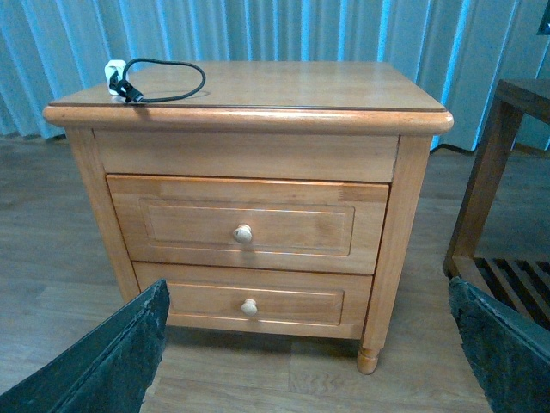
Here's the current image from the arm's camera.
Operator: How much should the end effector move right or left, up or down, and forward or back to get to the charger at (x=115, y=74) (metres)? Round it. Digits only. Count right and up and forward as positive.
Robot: [-0.20, 0.01, 0.35]
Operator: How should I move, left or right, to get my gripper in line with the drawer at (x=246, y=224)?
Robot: left
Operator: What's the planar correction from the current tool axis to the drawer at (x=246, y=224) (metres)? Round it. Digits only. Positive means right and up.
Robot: [-0.05, -0.19]
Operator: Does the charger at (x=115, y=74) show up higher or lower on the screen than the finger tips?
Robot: higher
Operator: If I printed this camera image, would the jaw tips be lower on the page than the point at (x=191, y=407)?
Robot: no
